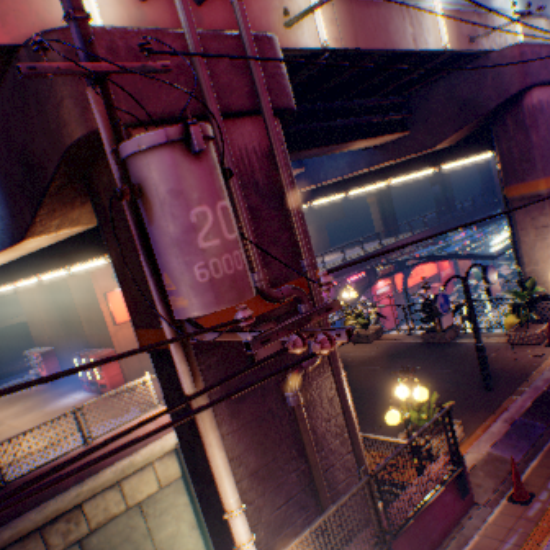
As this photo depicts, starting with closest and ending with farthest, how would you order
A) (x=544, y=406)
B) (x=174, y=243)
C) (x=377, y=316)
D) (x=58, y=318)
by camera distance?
(x=174, y=243) → (x=544, y=406) → (x=377, y=316) → (x=58, y=318)

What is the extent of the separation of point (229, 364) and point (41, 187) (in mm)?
3940

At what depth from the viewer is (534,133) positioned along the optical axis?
54.2ft

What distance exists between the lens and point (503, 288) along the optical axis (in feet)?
160

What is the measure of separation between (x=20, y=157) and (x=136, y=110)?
237 centimetres

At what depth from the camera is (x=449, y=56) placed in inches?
609

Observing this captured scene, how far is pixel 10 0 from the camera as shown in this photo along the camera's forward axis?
7.34 m

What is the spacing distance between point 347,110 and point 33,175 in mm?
11242

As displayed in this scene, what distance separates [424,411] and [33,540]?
36.7 ft

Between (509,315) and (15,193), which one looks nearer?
(15,193)

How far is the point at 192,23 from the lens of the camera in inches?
313

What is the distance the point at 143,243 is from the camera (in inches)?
211

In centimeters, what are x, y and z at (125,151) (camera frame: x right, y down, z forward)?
(-127, -105, 461)

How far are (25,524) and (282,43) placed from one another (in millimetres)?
13691

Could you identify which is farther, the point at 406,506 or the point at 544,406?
the point at 544,406

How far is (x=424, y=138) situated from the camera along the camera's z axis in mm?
18646

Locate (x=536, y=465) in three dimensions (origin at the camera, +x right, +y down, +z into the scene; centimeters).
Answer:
(535, 391, 1030)

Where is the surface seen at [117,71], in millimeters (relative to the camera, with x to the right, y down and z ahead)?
(-1550, -2000, 5367)

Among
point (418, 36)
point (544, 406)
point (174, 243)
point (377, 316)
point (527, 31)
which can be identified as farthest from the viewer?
point (377, 316)

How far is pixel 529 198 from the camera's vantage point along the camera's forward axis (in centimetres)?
1717

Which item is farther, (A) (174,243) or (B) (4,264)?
(B) (4,264)

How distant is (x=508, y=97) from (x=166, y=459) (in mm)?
15818

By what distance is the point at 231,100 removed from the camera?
8.53m
